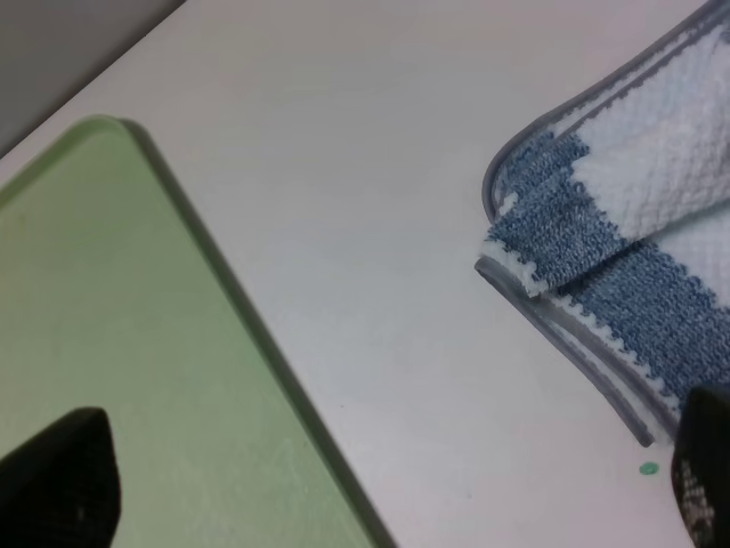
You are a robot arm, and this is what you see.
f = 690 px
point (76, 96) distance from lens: 54.2cm
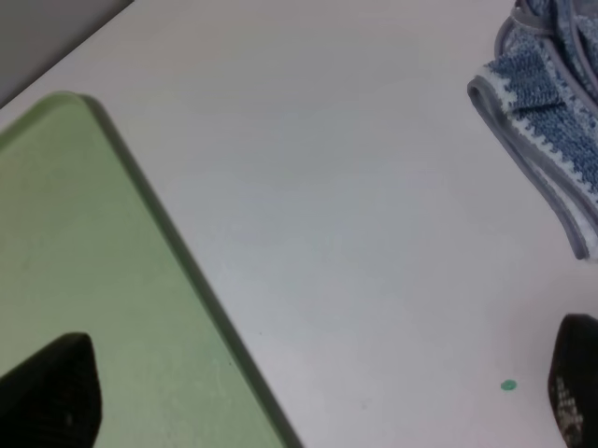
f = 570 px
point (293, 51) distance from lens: 44.9cm
